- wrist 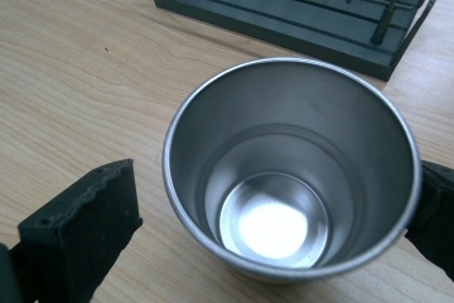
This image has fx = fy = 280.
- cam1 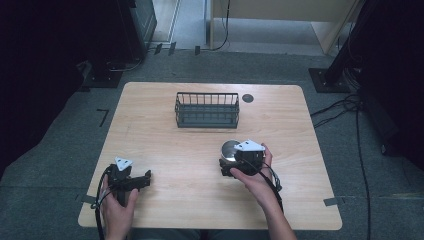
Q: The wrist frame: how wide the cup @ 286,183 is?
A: approximately 2.7 inches
